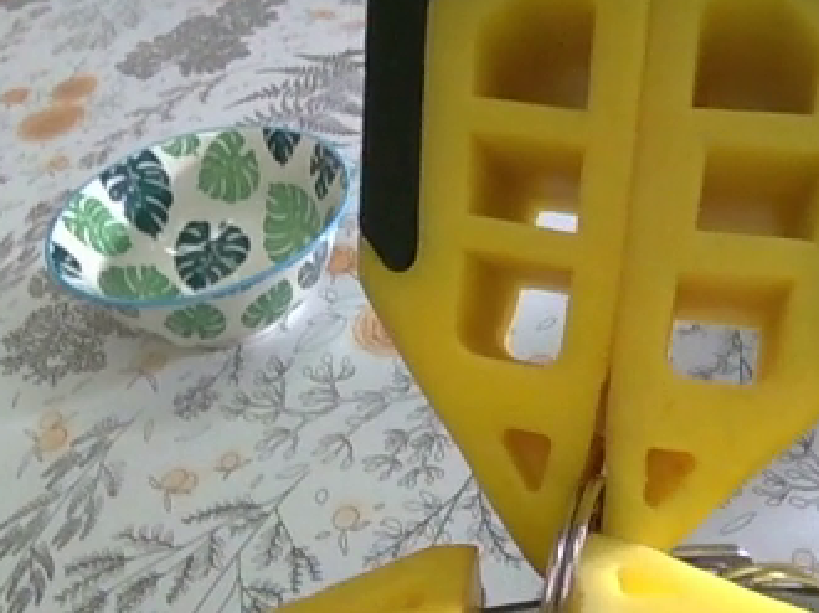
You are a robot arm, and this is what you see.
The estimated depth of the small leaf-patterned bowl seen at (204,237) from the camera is 44.1 centimeters.
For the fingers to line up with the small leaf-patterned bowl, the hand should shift 13.9 centimeters left.
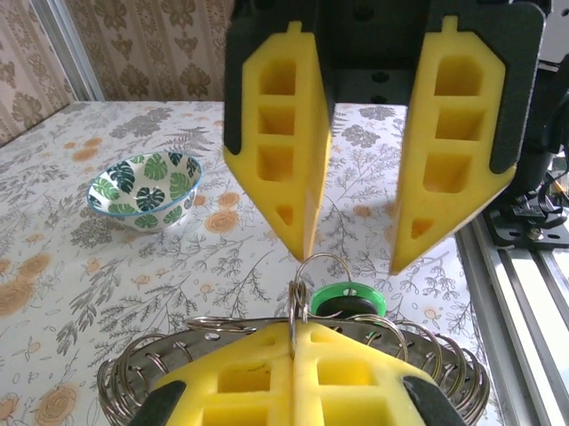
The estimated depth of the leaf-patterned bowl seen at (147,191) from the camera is 42.8 centimeters.
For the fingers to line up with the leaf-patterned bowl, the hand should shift 17.7 centimeters left.
